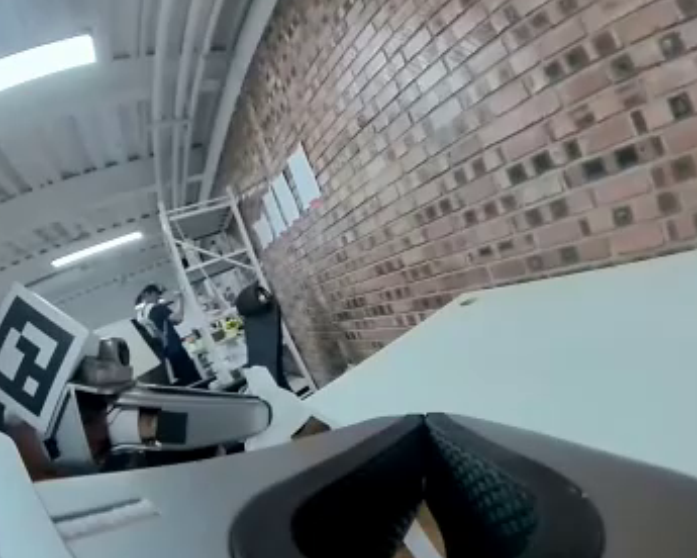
distance camera point x=277, y=85
Round it.
Answer: Approx. 151 cm
How far back from the lens is the table located at x=643, y=352? Round it.
Answer: Approx. 25 cm
Which is nearer in depth, point x=215, y=292 or point x=213, y=65?
Answer: Point x=213, y=65
